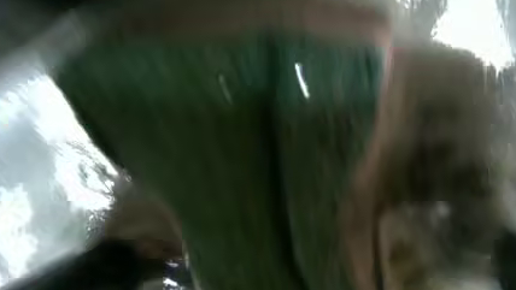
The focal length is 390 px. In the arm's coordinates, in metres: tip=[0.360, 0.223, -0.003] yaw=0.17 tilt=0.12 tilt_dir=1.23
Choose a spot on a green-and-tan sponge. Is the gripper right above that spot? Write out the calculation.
Green-and-tan sponge: at (269, 158)
Spot straight below the gripper: (314, 248)
Offset right in the image ≈ -0.010 m
Offset up in the image ≈ 0.026 m
Image right, in the arm's axes = (cos(yaw), sin(yaw)) = (cos(0.17), sin(0.17)) = (0.986, 0.169)
Image up, in the arm's axes = (-sin(yaw), cos(yaw)) = (-0.169, 0.986)
Move = offset right * image right + offset up * image up = -0.010 * (0.986, 0.169) + 0.026 * (-0.169, 0.986) = (-0.014, 0.024) m
Goal = tip + move = (0.360, 0.223) + (-0.014, 0.024) = (0.346, 0.247) m
Distance to move = sqrt((-0.014)^2 + 0.024^2) = 0.028 m
Lined up (within 0.02 m)? 0.028 >= 0.02, so no
